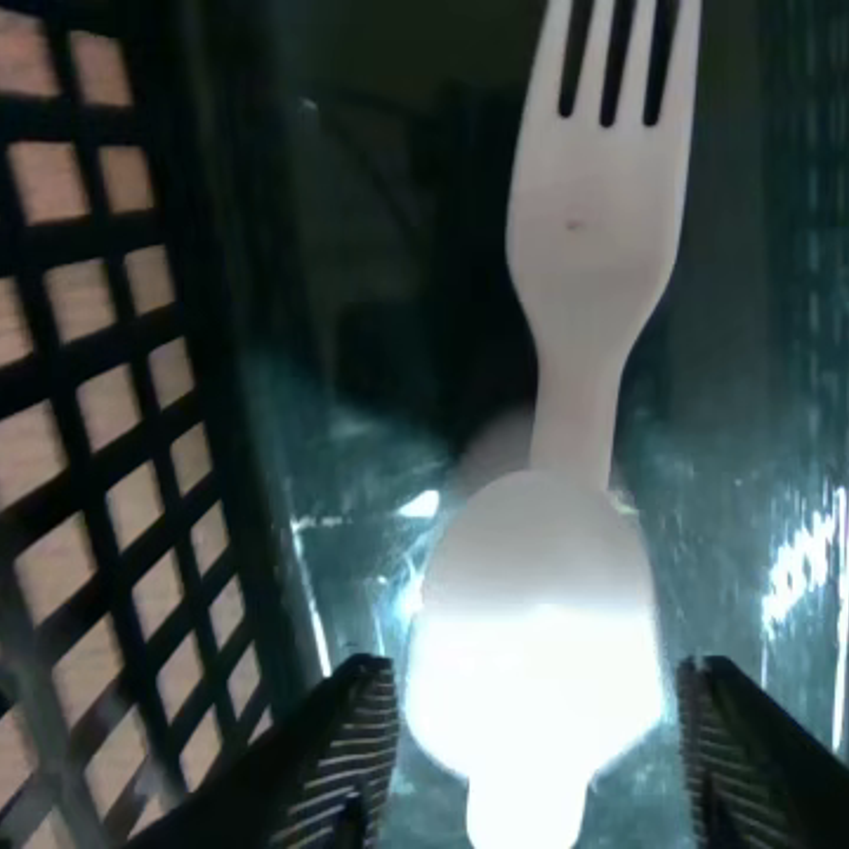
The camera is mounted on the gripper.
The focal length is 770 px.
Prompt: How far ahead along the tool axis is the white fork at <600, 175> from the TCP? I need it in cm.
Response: 4.5

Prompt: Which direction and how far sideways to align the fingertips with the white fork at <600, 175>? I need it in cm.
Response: right: 1.1

